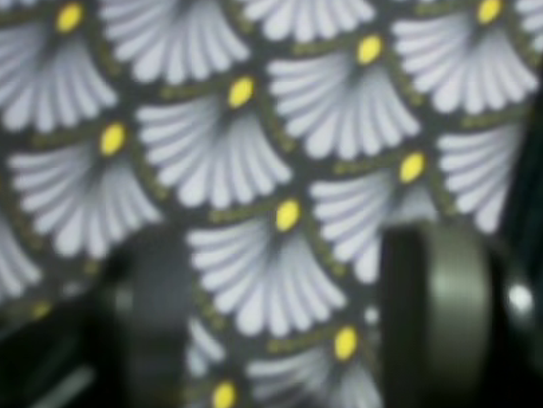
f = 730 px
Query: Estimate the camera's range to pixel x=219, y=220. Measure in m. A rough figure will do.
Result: Approximately 0.15m.
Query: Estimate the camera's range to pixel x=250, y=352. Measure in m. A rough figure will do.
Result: Approximately 0.14m.
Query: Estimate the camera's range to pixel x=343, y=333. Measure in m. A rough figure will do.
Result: Approximately 0.14m.
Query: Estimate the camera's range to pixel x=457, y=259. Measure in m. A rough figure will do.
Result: Approximately 0.09m.
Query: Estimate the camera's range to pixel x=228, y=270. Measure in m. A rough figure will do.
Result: Approximately 0.15m.
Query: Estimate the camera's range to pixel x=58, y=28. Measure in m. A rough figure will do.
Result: Approximately 0.16m.
